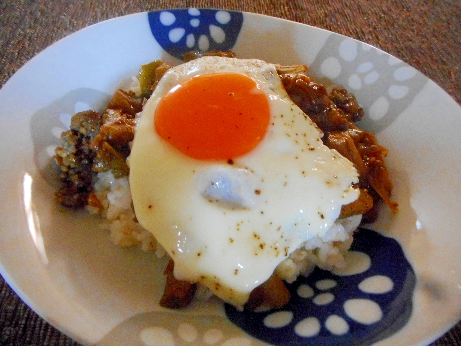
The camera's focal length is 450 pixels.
The distance from the camera to the fried egg is 17.0 cm.
Measured from the camera, the farther of the spot at pixel (x=130, y=75) and the spot at pixel (x=37, y=269) is the spot at pixel (x=130, y=75).
The spot at pixel (x=220, y=153) is at a depth of 17.3 cm.
The real-world distance between the fried egg at (x=232, y=173) and the orange egg yolk at (x=214, y=116) is approximately 2.5 cm.
The direct distance between the spot at pixel (x=220, y=153) and the spot at pixel (x=37, y=269) works out to 7.6 cm.
The orange egg yolk is at a depth of 17.8 cm.
The distance between the lens and the spot at pixel (x=206, y=131) is 17.5 cm.
